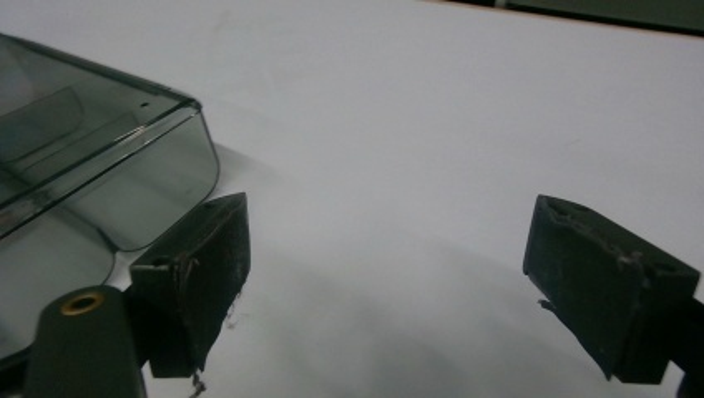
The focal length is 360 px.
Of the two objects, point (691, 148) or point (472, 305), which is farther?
point (691, 148)

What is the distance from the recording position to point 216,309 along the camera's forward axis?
7.7cm

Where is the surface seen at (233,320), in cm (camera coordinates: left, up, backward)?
(4.4, -4.6, -13.6)

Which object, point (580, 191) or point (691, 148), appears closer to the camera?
point (580, 191)

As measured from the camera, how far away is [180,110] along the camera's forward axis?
152 mm

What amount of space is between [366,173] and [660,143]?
16.8 cm

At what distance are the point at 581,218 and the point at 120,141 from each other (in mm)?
154

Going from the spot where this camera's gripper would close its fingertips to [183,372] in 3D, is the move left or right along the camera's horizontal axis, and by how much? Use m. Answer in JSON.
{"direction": "left", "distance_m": 0.041}

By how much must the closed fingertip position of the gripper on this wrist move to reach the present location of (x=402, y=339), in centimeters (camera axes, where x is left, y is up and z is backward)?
(-1.0, -4.2, -1.8)

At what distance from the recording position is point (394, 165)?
0.645 feet

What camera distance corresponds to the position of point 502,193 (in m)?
0.18

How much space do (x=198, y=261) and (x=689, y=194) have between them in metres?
0.22

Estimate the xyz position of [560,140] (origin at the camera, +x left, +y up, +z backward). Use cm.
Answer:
(-12.1, 3.5, -20.7)

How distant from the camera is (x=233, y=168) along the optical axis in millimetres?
199

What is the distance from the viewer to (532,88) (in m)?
0.25

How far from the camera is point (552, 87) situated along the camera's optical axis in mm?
249

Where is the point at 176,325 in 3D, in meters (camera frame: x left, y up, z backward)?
(0.032, -0.023, -0.066)

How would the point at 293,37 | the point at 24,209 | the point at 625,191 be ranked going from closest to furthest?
the point at 24,209 → the point at 625,191 → the point at 293,37

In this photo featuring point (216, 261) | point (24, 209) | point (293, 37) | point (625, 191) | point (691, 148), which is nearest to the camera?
point (216, 261)

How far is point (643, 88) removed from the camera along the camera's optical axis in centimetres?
24.3

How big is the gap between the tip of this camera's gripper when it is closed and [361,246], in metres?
0.05

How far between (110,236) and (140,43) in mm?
263

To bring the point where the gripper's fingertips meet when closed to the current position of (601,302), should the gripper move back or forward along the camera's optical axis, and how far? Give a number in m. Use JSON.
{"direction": "back", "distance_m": 0.042}

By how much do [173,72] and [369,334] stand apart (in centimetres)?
26.0

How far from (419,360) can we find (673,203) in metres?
0.15

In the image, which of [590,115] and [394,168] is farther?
[590,115]

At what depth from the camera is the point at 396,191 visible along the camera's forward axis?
0.18 m
